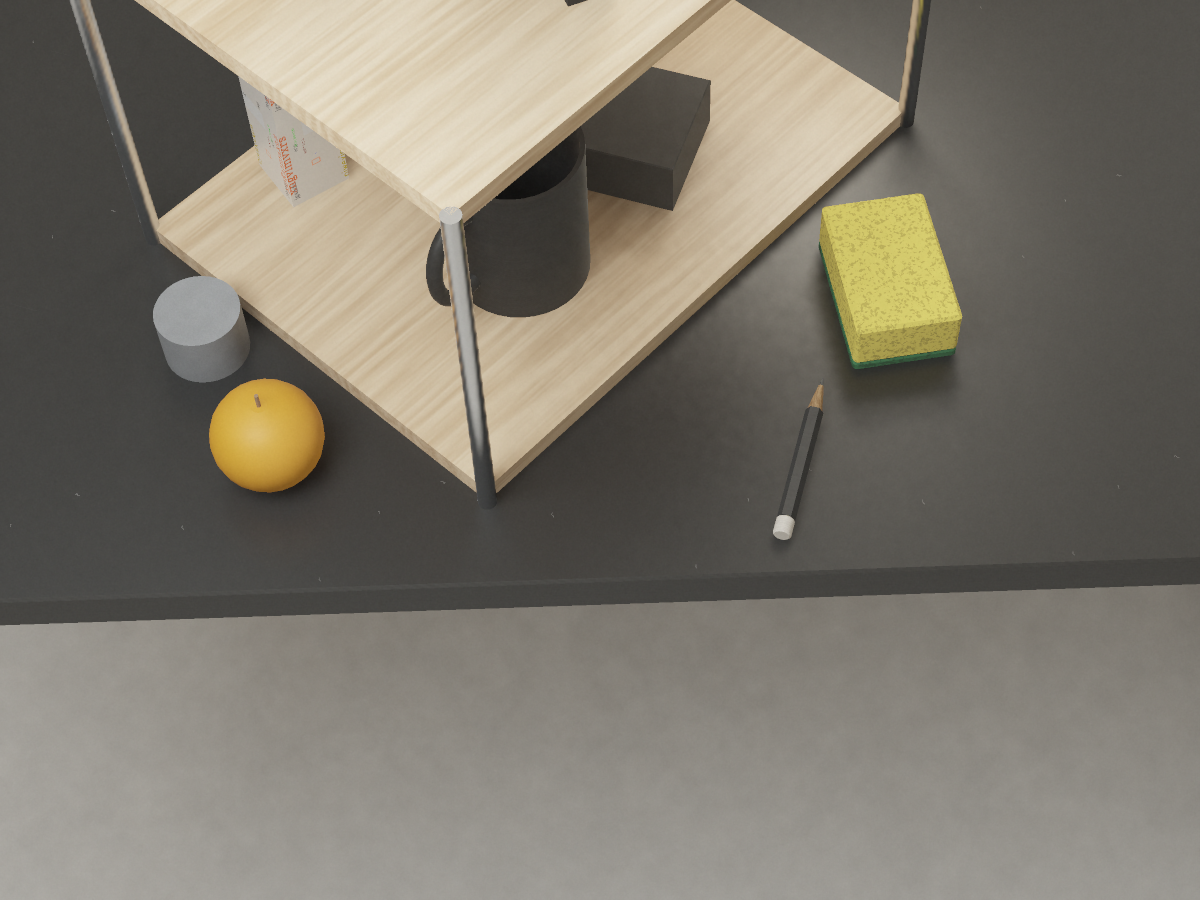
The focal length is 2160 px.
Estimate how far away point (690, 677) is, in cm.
219.7
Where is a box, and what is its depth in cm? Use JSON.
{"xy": [648, 138], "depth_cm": 134.5}
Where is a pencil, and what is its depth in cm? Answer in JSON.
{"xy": [799, 466], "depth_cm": 126.1}
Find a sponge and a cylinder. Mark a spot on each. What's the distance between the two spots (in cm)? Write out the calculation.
Sponge: pixel (889, 281), depth ≈ 129.8 cm
Cylinder: pixel (201, 329), depth ≈ 129.2 cm
Gap across the image ≈ 41.3 cm
Depth gap = 129.8 − 129.2 = 0.6 cm
Total distance = √(gap across the image² + depth gap²) = √(41.3² + 0.6²) = 41.3 cm
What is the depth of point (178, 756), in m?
2.163
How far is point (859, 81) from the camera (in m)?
1.421
